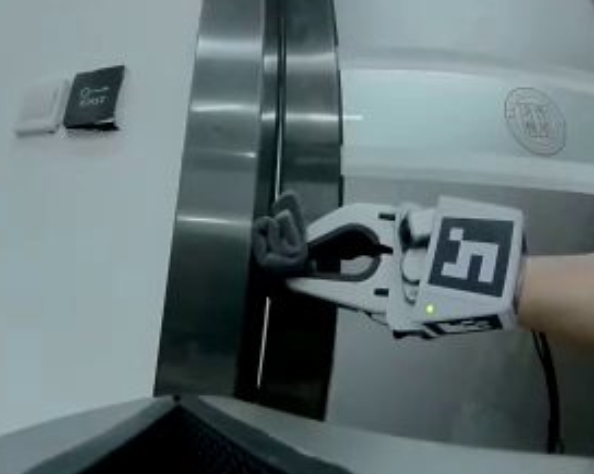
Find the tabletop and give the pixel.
No tabletop in view, so I can't say.

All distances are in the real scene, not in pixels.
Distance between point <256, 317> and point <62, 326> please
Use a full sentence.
Point <256, 317> and point <62, 326> sit about 22.3 cm from each other.

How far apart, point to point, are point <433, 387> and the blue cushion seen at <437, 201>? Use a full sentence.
I can't see the blue cushion here.

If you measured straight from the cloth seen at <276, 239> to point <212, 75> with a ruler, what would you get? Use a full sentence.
Going straight from the cloth seen at <276, 239> to point <212, 75> covers 17.9 cm.

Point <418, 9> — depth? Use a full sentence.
The range from the camera to point <418, 9> is 57.0 cm.

